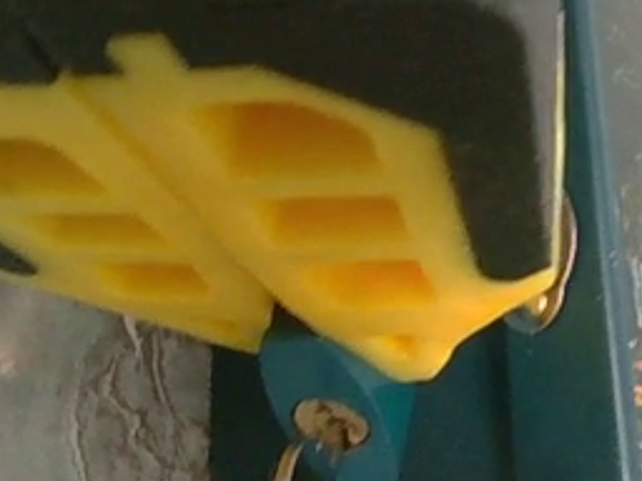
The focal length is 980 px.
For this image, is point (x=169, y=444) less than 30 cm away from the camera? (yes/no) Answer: Yes.
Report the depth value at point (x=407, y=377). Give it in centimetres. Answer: 10.4 cm, roughly.
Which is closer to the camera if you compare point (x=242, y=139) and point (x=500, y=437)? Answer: Point (x=242, y=139), it seems.
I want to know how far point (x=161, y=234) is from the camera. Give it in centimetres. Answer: Approximately 7.6 cm.
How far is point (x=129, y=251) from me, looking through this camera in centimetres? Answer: Looks like 8.1 cm.
